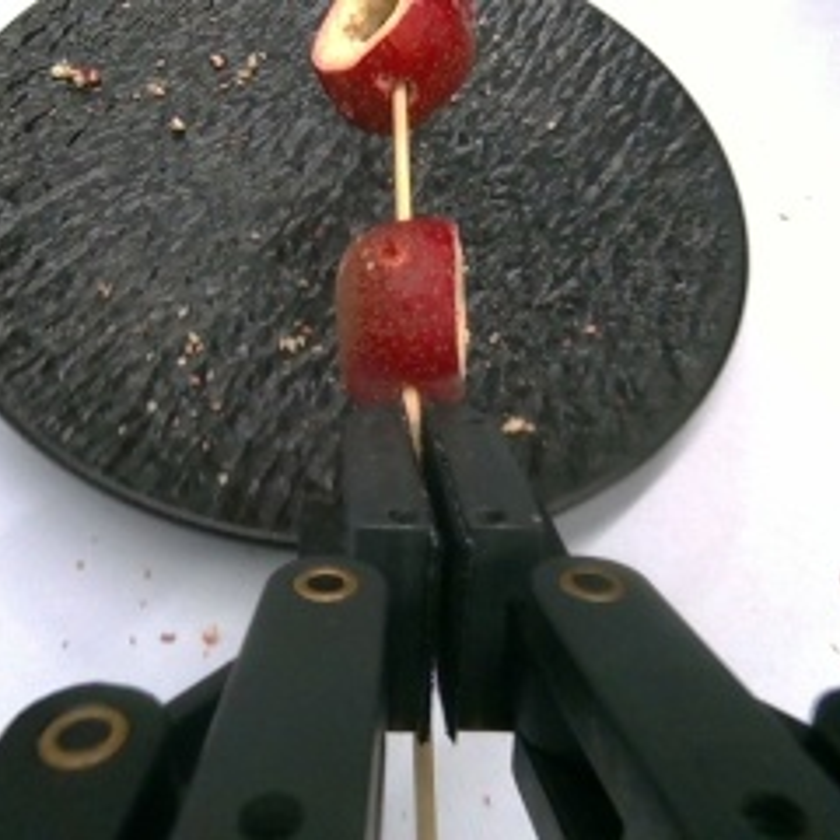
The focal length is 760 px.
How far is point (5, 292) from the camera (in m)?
0.17
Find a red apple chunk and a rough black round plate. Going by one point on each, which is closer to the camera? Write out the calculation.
Red apple chunk: pixel (400, 281), depth: about 9.5 cm
Rough black round plate: pixel (131, 243), depth: about 19.1 cm
Depths: 9.5 < 19.1
Closer: red apple chunk
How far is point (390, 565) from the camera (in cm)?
7.7
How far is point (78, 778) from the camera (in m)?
0.05
